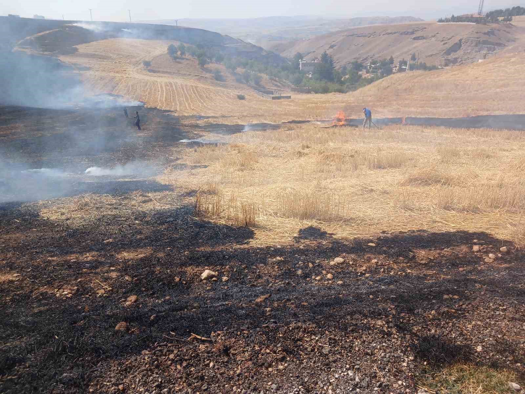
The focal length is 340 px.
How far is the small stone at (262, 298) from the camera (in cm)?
407.4
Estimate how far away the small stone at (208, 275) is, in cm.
456.6
